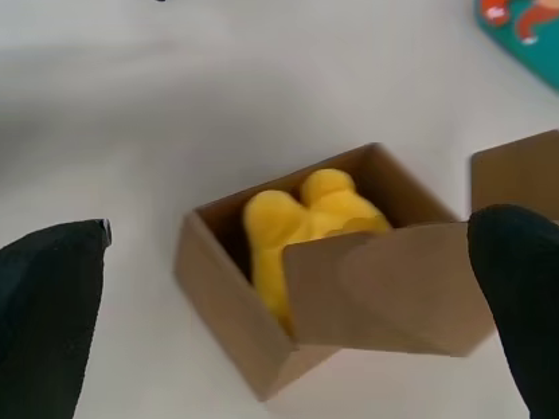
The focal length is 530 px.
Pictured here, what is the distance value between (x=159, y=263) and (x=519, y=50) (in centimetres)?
55.2

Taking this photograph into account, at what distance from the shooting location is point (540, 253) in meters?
0.080

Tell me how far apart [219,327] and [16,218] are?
0.148 m

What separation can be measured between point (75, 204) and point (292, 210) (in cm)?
14.9

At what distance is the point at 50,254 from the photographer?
7.8 centimetres

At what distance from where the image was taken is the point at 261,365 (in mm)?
275

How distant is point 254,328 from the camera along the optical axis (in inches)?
10.52

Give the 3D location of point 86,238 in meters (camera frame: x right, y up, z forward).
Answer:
(-0.034, -0.005, 0.093)

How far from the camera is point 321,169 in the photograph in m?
0.330

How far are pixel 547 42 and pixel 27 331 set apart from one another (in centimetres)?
71.0

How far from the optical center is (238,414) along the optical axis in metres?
0.279

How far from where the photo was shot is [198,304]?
1.012ft

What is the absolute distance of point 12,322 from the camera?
6.3 centimetres

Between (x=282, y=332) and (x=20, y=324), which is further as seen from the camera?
(x=282, y=332)

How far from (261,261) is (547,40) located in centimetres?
54.1

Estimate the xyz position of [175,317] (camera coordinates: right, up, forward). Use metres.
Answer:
(-0.060, -0.063, 0.307)

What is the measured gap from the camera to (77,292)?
0.086 meters

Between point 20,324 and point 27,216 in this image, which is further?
point 27,216

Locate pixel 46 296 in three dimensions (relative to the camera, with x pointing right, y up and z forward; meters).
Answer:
(-0.032, -0.012, 0.073)

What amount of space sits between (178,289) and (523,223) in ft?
0.843
